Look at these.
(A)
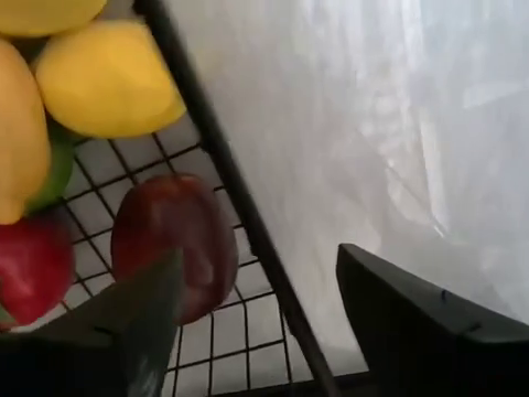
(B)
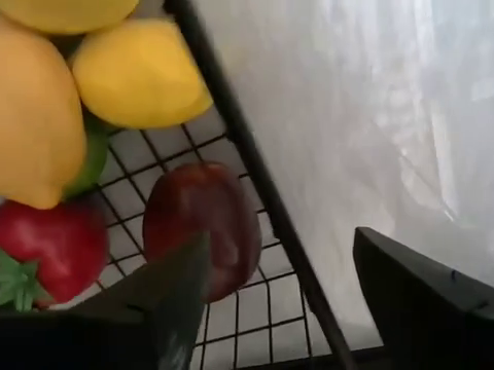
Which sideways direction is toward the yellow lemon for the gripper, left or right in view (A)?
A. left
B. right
A
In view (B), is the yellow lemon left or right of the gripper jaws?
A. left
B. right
A
